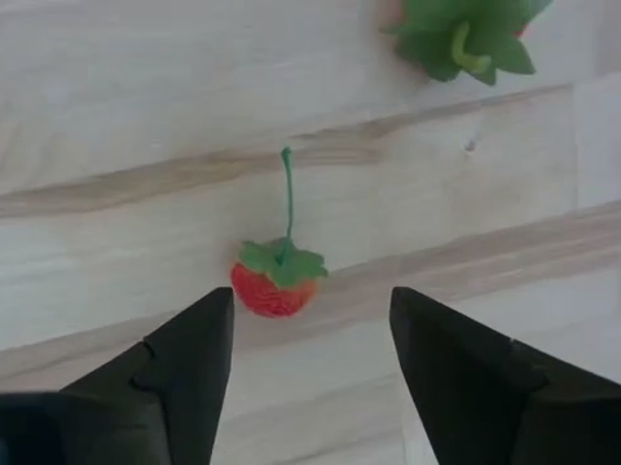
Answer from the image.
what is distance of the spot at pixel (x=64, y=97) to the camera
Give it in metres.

0.113 m

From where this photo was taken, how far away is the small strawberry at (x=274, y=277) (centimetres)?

12.5 cm

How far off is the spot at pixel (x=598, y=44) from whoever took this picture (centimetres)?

15.2 cm

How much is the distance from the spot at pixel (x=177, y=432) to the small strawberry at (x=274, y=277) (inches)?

2.5 in

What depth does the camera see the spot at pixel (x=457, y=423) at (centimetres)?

7.7 cm

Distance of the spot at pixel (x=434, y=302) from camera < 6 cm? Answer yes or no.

No

